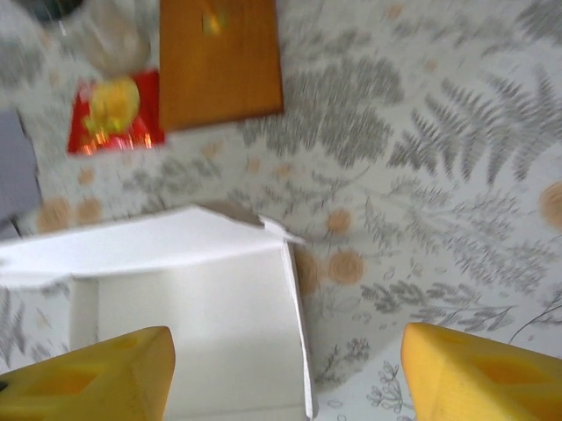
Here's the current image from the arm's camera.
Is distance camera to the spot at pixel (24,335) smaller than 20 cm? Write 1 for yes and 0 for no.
0
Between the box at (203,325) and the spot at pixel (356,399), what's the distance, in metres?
0.139 m
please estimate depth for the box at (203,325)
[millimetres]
298 mm
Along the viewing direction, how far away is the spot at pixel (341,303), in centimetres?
27.9 cm
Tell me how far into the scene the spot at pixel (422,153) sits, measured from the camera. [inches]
11.4 in
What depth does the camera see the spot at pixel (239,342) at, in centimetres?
28.9 cm
